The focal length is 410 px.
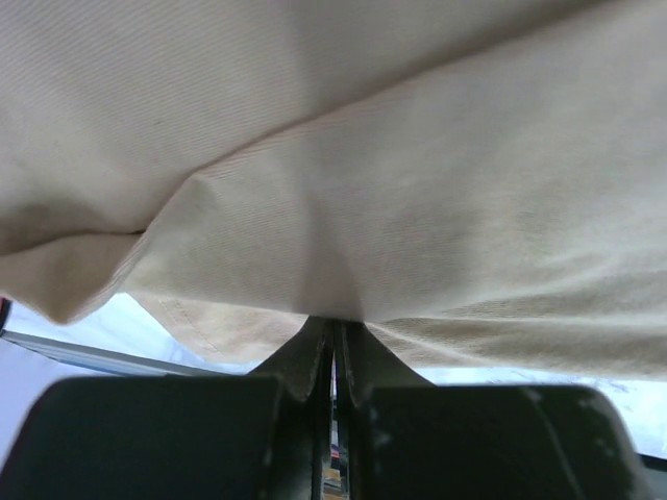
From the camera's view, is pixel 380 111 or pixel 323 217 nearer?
pixel 380 111

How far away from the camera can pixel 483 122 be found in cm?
7.5

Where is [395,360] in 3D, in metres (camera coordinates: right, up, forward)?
(0.012, -0.023, 0.087)

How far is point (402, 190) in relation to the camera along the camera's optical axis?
92mm

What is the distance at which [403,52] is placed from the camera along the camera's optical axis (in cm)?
6.8

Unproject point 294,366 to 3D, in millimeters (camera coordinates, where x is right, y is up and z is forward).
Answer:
(-9, -23, 83)

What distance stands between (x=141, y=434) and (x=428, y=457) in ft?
0.072

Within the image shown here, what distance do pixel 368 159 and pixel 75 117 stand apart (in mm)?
65

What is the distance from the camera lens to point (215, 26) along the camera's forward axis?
6.9 cm

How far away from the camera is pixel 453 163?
0.084 metres

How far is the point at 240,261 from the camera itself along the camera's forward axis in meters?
0.115

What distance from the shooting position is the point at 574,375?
0.145 meters

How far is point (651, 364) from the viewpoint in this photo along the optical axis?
133 millimetres

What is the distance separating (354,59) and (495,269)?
6.2 centimetres

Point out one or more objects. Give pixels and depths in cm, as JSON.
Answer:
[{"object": "cloth", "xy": [396, 177], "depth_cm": 9.0}]

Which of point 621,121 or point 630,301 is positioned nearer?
point 621,121

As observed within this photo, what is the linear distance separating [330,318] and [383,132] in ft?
0.189

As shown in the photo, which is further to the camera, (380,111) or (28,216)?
(28,216)
